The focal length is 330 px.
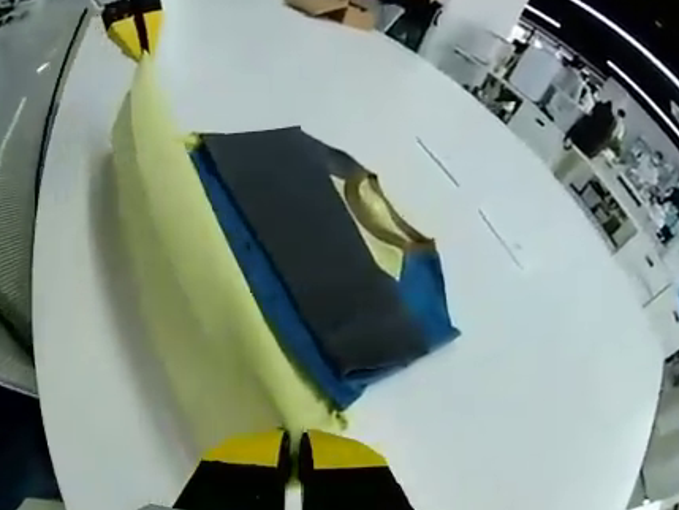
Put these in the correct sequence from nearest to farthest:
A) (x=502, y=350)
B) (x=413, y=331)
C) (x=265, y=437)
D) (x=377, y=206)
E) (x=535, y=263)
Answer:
(x=265, y=437) < (x=413, y=331) < (x=502, y=350) < (x=377, y=206) < (x=535, y=263)

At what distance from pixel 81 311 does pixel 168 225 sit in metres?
0.123

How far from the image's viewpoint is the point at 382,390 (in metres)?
0.253

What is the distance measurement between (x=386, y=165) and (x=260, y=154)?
189mm

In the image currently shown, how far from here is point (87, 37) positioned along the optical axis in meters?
0.491

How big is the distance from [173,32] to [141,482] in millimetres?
835

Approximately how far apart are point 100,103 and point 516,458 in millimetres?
658

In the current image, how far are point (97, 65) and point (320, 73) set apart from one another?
0.439 meters

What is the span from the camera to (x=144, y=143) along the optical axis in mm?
184

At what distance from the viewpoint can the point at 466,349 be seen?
314 millimetres

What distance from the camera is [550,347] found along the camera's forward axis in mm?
370

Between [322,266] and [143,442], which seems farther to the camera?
[322,266]

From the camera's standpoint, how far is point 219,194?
0.310 metres

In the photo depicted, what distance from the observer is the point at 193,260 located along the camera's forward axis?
14.8 centimetres

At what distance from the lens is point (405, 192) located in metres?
0.440

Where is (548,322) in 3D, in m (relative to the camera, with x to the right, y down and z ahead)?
(0.297, 0.088, 0.400)

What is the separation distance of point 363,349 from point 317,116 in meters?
0.374

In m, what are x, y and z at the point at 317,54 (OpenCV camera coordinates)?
(-0.036, -0.480, 0.702)

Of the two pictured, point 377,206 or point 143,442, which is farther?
point 377,206

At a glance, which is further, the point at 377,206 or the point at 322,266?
the point at 377,206

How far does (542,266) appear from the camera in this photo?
0.479 meters

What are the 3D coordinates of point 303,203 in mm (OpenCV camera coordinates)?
(-36, -52, 334)

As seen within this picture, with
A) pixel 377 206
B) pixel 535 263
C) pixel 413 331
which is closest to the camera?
pixel 413 331
